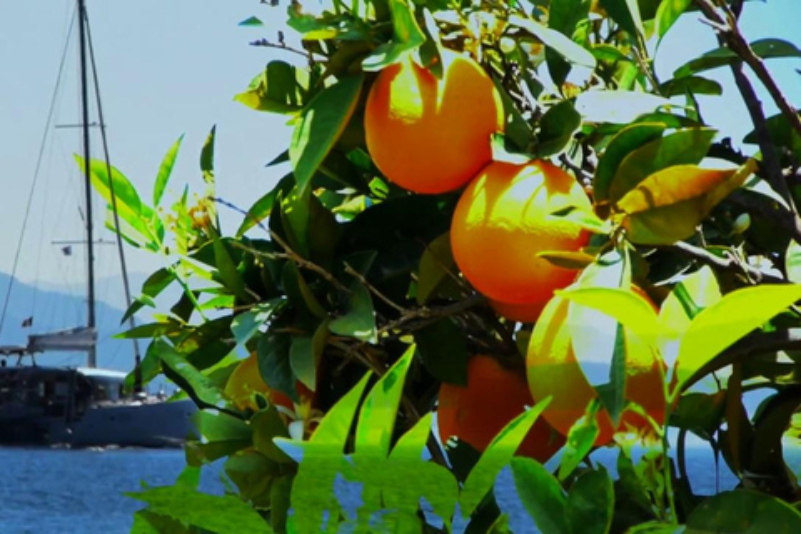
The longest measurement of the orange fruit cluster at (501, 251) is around 23.6cm.
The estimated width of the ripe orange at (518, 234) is 7.3cm.
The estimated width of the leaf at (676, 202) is 3.6cm.
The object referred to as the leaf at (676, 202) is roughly 7.4cm long.
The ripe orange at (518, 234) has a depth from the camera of 99.6cm.
